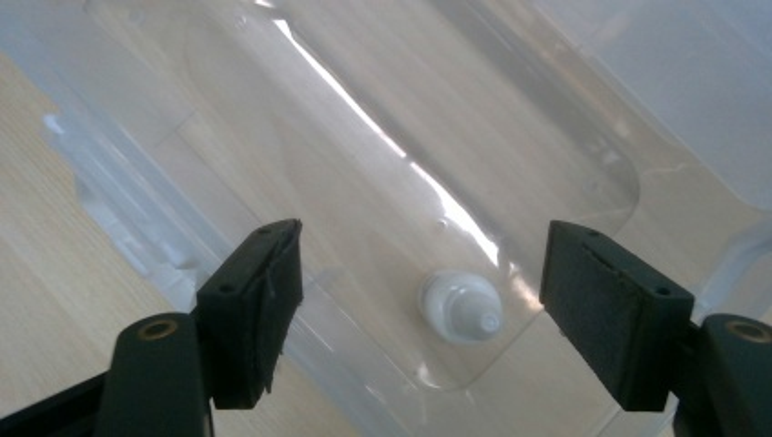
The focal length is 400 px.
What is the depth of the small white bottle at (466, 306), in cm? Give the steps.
Actual size ≈ 4.5 cm
Edges: (419, 306), (501, 306)
Size in the image = 501 − 419 = 82 px
Distance = focal length × actual size ÷ size in the image = 400 × 4.5 ÷ 82 = 22.0 cm
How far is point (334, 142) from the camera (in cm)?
22.1
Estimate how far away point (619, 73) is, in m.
0.23
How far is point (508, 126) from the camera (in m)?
0.23
